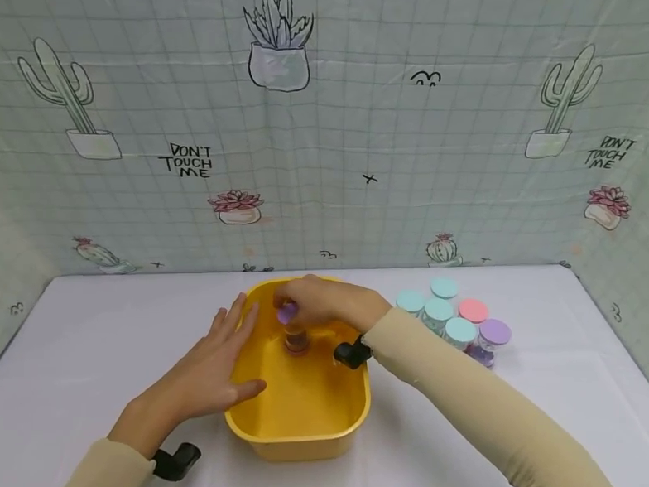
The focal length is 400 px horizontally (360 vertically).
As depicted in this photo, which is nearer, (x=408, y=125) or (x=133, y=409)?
(x=133, y=409)

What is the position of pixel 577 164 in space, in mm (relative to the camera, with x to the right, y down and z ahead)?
(383, -132, 594)

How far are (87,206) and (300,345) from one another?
399mm

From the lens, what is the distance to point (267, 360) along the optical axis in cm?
64.2

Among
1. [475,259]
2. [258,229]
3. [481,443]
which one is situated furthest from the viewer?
[475,259]

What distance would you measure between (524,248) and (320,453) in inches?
20.83

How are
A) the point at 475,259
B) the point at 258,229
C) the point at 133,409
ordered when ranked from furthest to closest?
the point at 475,259
the point at 258,229
the point at 133,409

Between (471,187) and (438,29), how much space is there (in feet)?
0.877

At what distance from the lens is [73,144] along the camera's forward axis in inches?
21.04

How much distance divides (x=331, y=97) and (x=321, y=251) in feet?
1.071

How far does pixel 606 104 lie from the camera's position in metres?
0.521

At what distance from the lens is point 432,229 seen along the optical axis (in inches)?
27.43

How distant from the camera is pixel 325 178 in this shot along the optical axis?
0.605 m

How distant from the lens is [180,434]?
1.806 feet

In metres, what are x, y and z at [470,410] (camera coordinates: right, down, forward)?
(0.133, 0.168, 0.363)

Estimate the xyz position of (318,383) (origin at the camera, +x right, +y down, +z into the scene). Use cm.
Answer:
(-0.9, 23.4, 61.4)

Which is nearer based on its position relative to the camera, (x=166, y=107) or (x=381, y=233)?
(x=166, y=107)

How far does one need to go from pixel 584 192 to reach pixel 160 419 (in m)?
0.698

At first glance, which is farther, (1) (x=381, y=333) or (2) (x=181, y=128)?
(2) (x=181, y=128)

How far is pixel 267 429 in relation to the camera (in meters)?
0.553

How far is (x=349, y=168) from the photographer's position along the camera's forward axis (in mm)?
584

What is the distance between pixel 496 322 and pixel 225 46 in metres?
0.533

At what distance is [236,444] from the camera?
0.537 metres
